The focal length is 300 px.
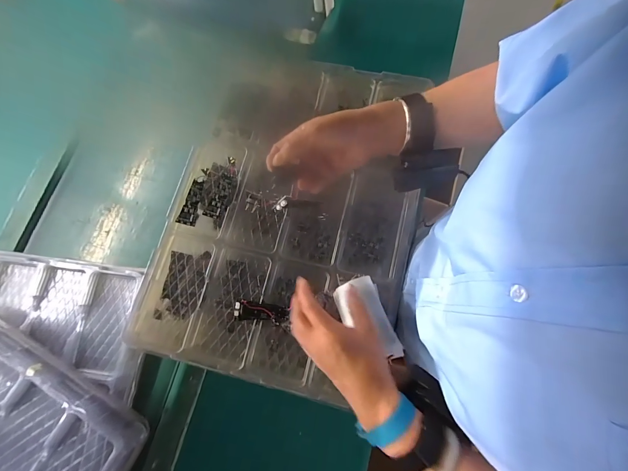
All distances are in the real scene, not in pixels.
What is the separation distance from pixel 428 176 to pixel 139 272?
501 millimetres

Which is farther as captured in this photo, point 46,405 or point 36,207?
point 36,207

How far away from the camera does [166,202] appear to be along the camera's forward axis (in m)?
0.627

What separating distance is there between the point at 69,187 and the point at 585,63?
107.4cm

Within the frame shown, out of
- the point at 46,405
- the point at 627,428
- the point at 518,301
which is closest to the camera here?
the point at 627,428

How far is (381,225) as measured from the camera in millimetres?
500

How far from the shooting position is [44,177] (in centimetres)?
64.1

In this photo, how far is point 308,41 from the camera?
65.4 cm

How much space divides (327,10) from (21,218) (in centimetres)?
79.5

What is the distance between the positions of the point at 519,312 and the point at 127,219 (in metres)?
0.671

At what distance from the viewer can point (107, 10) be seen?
24.55 inches

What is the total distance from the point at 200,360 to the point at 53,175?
55.5 centimetres

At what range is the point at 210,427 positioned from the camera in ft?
2.482

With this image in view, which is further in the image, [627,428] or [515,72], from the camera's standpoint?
[515,72]

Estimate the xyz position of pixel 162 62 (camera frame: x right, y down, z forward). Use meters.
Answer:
(-0.376, -0.431, 0.735)

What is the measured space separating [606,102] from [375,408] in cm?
29.3

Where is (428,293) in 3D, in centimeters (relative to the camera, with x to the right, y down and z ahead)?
(11.8, 6.0, 30.7)

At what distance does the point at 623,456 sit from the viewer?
0.465 ft

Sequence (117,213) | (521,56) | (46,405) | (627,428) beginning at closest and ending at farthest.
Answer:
1. (627,428)
2. (521,56)
3. (46,405)
4. (117,213)

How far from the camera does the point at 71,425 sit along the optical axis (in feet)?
1.469

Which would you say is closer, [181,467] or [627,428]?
[627,428]

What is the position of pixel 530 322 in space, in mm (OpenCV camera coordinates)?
(136, 55, 186)

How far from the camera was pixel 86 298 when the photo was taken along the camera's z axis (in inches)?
20.95
